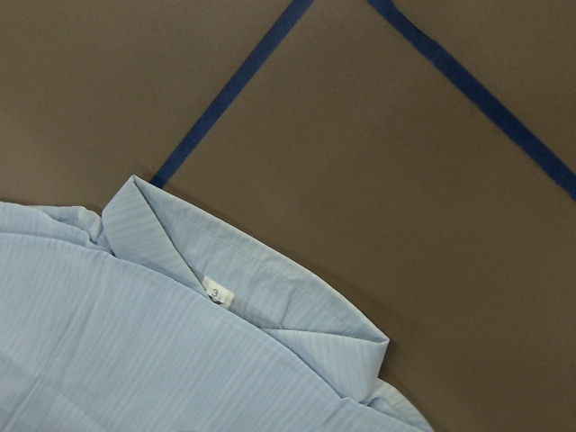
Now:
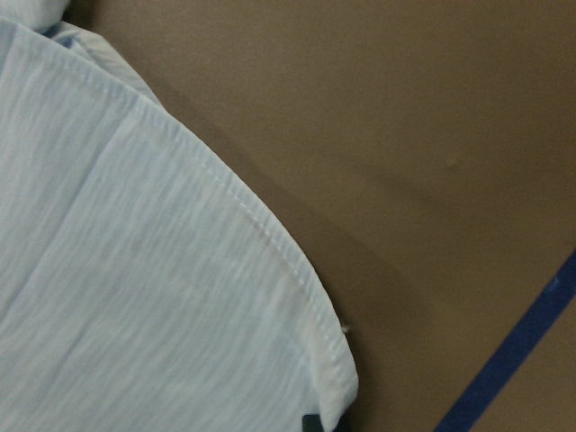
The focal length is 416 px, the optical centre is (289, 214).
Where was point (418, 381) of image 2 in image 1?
out of view
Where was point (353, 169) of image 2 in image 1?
out of view
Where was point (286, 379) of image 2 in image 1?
out of view
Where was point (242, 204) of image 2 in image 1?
out of view
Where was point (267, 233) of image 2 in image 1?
out of view
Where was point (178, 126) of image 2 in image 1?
out of view
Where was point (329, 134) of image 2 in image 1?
out of view
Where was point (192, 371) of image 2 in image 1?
out of view
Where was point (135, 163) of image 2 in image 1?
out of view
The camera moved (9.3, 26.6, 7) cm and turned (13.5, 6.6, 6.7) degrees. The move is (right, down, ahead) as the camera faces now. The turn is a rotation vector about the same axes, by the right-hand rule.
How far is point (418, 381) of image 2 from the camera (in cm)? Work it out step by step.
In image 1: out of view, so can't triangulate
Estimated depth ~ 15.7 cm
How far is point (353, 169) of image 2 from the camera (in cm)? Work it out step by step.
In image 1: out of view, so can't triangulate
Estimated depth ~ 16.3 cm
